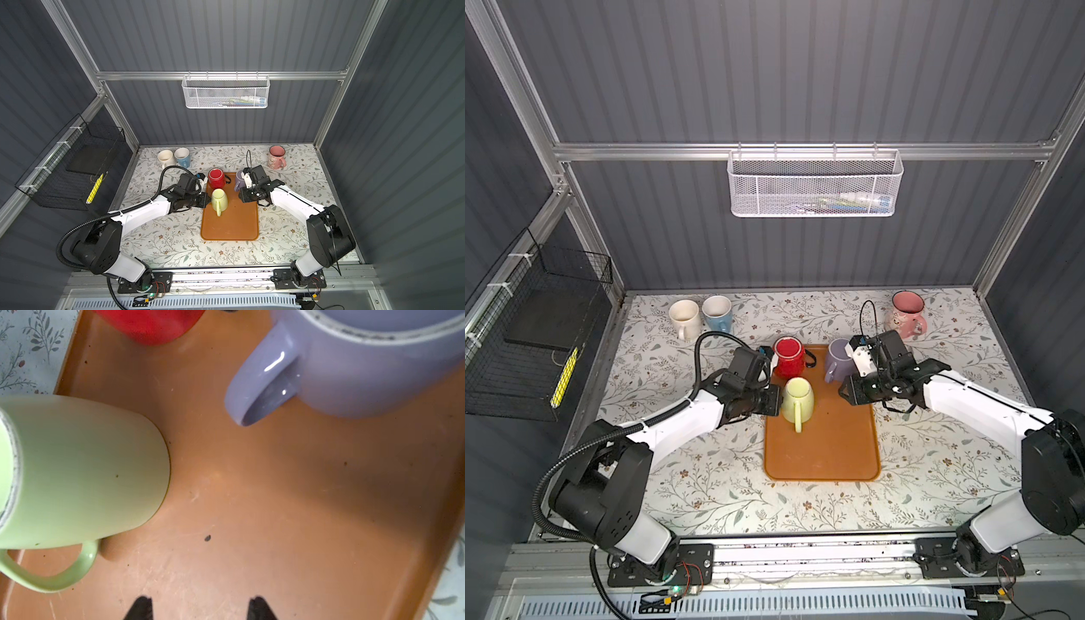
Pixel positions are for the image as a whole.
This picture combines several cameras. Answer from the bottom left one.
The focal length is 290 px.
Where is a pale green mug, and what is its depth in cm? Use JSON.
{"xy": [78, 471], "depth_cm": 13.8}
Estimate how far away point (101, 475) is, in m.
0.149
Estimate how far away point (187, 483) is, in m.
0.197
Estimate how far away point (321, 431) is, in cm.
16.8
